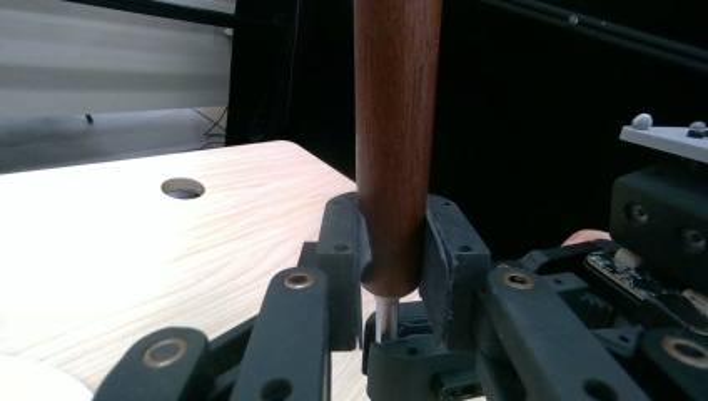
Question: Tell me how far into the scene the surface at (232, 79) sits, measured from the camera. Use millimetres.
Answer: Roughly 1296 millimetres.

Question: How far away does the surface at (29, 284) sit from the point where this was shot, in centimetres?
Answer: Roughly 28.0 centimetres.

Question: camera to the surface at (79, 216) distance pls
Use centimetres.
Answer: Roughly 35.4 centimetres.

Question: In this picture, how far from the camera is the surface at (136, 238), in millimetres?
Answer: Roughly 354 millimetres.

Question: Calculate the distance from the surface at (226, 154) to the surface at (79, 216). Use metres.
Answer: Roughly 0.226 metres.

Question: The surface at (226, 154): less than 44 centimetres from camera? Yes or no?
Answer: No.

